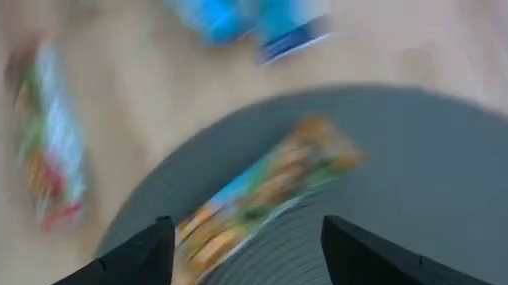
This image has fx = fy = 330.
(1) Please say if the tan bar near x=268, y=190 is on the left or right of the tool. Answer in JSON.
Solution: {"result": "right"}
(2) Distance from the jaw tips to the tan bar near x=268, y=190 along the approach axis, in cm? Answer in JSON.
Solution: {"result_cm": 9.0}
